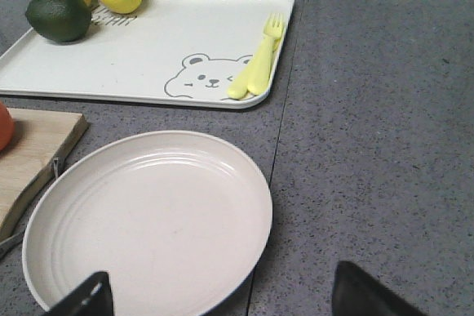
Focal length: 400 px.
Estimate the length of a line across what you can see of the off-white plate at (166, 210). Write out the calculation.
True size: about 19.3 cm
Edges: (31, 291), (263, 175)
Apparent size = sqrt((263 - 31)^2 + (291 - 175)^2) = 259 px
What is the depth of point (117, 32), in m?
0.582
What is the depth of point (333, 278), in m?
0.292
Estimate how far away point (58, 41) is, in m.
0.570
